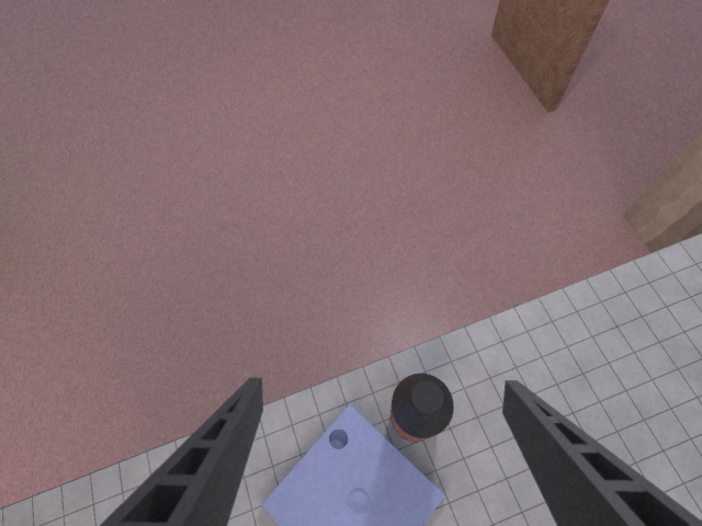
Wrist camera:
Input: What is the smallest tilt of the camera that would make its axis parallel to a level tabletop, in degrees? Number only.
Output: 66
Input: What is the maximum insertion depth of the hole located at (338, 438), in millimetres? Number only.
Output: 11
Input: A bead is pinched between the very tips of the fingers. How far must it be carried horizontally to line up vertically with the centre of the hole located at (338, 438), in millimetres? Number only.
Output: 63
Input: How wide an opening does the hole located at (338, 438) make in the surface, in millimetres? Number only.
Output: 26
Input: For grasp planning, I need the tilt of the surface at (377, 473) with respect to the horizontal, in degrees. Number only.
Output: 0
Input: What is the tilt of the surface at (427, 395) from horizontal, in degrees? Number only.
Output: 0
